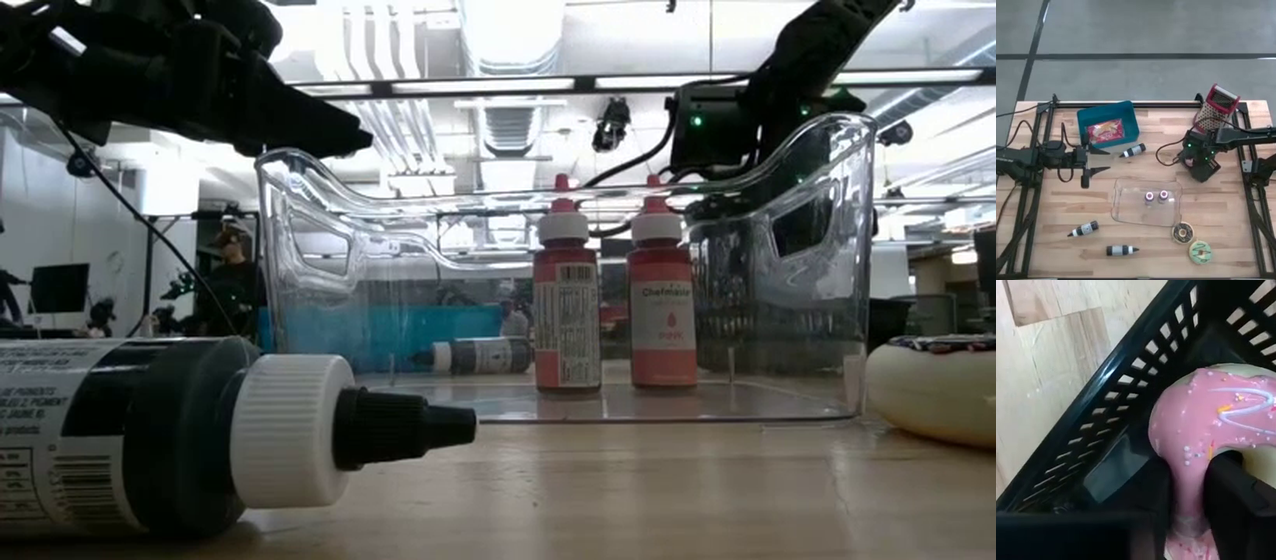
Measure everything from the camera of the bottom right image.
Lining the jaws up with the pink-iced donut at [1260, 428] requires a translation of 0.022 metres to the right and 0.022 metres up.
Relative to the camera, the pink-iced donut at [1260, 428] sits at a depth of 0.087 metres.
